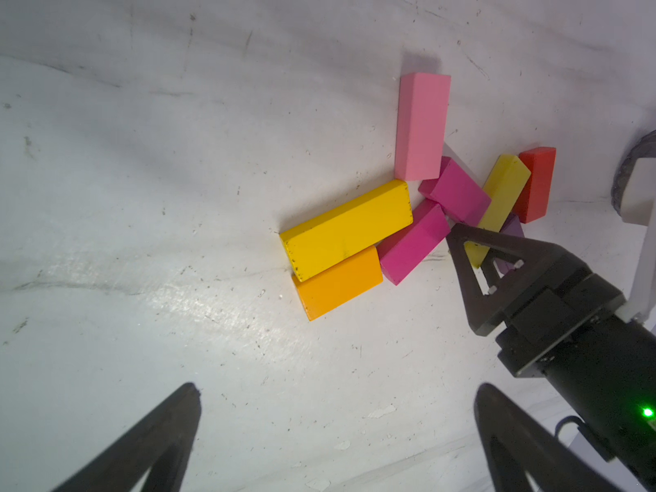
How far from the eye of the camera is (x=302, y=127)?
15.9 centimetres

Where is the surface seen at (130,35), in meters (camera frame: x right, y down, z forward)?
(-0.085, -0.085, 0.122)

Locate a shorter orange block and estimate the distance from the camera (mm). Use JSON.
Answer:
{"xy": [337, 283], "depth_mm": 185}

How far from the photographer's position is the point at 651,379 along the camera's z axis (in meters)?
0.129

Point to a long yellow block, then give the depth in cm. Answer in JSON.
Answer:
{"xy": [345, 230], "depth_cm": 17.5}

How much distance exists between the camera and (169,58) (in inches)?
5.08

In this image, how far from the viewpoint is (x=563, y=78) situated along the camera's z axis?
0.220 metres

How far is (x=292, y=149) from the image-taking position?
0.161 meters

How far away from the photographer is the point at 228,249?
16.7 centimetres

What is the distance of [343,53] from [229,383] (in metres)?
0.211

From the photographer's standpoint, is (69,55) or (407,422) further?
(407,422)

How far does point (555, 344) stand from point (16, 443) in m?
0.300

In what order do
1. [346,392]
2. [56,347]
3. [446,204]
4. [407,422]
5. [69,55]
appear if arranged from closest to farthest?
[69,55]
[56,347]
[446,204]
[346,392]
[407,422]

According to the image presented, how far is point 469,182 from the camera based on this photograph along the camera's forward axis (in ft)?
0.656

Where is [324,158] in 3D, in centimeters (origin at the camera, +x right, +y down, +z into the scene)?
(-0.2, -5.0, 16.9)

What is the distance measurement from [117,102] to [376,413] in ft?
0.968

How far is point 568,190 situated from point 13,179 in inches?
16.22

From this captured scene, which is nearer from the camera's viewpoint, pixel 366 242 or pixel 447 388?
pixel 366 242

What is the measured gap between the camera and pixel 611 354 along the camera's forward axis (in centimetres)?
14.0
